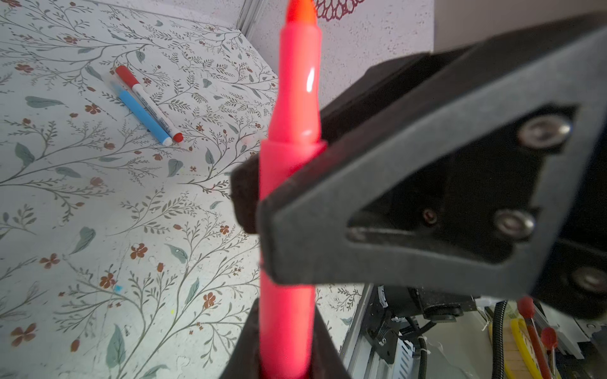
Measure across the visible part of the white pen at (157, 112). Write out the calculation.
Physical size ≈ 14.8 cm
Edge pixels: (118, 66), (181, 141)
Size in the image = √((181 − 118)² + (141 − 66)²) = 98 px
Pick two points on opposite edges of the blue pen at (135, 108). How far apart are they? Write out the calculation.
Physical size ≈ 13.8 cm
Edge pixels: (109, 80), (170, 145)
Size in the image = √((170 − 109)² + (145 − 80)²) = 89 px
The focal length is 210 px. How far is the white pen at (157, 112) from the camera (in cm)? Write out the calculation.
Distance = focal length × physical size ÷ size in the image = 210 × 14.8 ÷ 98 = 31.7 cm
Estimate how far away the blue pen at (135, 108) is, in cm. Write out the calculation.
Distance = focal length × physical size ÷ size in the image = 210 × 13.8 ÷ 89 = 32.6 cm
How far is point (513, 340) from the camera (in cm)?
52.6
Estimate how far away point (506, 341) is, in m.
0.533
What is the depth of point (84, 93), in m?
0.296
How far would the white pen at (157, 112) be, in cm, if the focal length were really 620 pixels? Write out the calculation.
Distance = focal length × physical size ÷ size in the image = 620 × 14.8 ÷ 98 = 93.6 cm
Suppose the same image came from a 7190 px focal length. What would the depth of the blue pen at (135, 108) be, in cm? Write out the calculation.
Distance = focal length × physical size ÷ size in the image = 7190 × 13.8 ÷ 89 = 1114.9 cm
